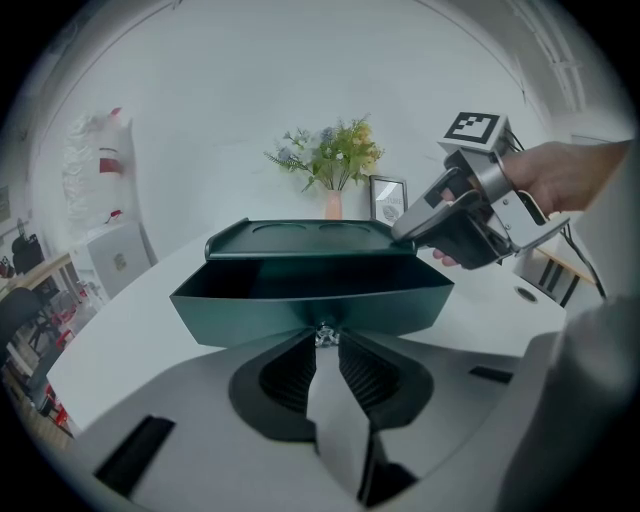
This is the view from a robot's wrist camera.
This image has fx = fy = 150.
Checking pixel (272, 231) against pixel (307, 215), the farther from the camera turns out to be pixel (307, 215).
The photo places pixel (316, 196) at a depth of 505 millimeters.
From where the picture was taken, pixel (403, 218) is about 160 millimeters away.
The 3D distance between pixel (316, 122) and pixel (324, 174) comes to 210 millimeters.
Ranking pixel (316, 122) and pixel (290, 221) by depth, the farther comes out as pixel (316, 122).
